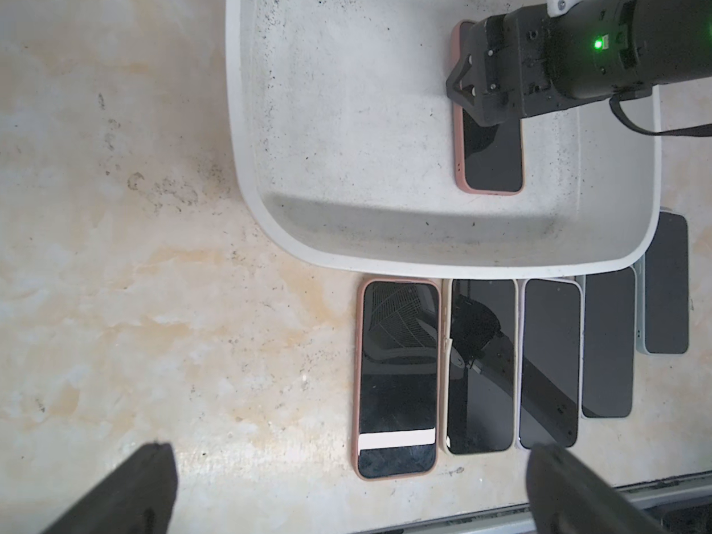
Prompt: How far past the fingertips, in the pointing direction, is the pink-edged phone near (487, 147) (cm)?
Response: Roughly 28.0 centimetres ahead of the tips.

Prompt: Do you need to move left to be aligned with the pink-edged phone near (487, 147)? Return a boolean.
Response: false

